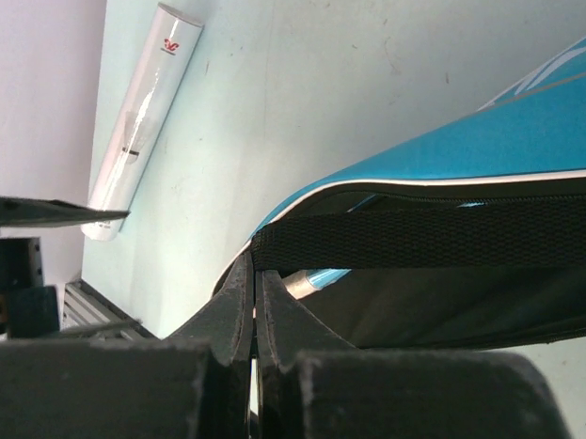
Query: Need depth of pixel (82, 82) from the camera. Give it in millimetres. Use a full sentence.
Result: The distance between the lens and pixel (82, 82) is 788 mm.
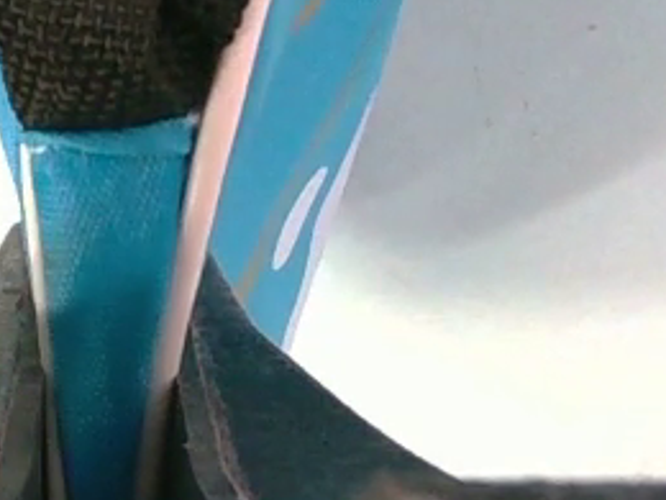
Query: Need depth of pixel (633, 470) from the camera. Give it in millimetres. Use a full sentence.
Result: The distance between the lens and pixel (633, 470) is 318 mm.
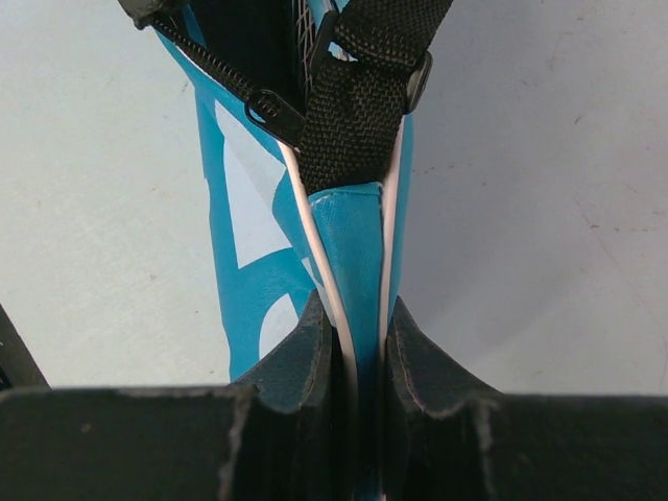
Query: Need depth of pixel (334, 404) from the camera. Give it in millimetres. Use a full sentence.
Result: The distance between the lens and pixel (334, 404) is 92 mm.
